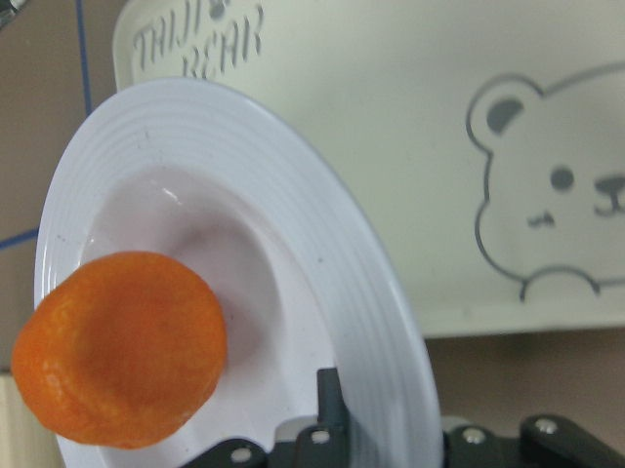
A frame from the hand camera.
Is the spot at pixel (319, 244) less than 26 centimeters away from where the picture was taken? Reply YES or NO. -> YES
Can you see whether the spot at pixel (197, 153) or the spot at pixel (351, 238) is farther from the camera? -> the spot at pixel (197, 153)
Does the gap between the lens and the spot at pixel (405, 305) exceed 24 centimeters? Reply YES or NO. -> NO
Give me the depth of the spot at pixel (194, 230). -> roughly 17.7 centimeters
